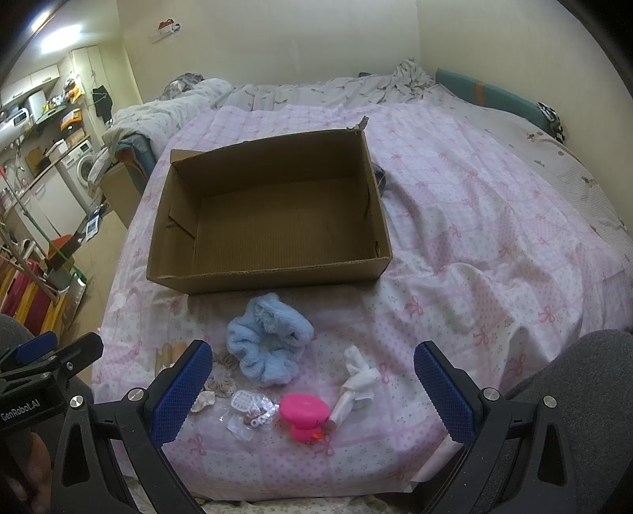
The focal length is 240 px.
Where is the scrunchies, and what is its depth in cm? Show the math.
Position in the image: (268, 348)
Endpoints: (241, 316), (299, 368)
Span in pixels = sqrt((299 - 241)^2 + (368 - 316)^2) = 78 px
Physical span ≈ 7.8 cm
Distance from the camera = focal length * physical span / span in pixels = 240 * 7.8 / 78 = 24.0 cm
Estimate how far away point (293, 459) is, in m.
0.177
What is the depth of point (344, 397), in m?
0.197
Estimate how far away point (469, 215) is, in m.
0.335
